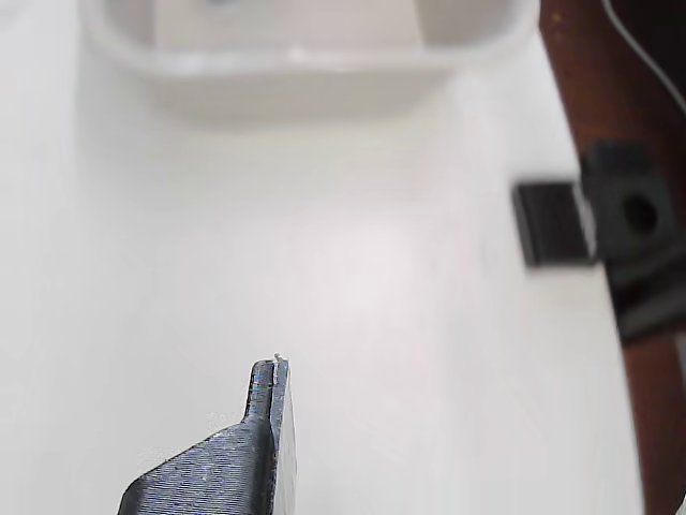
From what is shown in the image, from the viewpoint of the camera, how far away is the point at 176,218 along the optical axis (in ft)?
1.14

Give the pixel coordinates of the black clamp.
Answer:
(601, 220)

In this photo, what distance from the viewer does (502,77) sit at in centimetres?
40.4

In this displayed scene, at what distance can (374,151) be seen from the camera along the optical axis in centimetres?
37.5

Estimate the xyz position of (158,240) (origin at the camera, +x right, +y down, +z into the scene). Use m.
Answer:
(-0.098, -0.009, 0.341)

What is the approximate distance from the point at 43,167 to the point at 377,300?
0.18 m

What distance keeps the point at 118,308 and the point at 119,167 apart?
0.235 feet

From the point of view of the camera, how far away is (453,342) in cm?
35.3

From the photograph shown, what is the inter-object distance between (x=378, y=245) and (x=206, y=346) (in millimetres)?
97

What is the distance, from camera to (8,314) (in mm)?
317

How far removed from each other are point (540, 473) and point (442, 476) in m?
0.05

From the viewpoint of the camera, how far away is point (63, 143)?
1.137ft

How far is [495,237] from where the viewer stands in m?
0.37

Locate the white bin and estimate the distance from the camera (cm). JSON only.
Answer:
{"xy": [301, 62], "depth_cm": 30.4}

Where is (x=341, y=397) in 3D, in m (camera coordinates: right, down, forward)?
(-0.010, 0.063, 0.336)

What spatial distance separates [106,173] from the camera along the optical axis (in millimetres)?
346
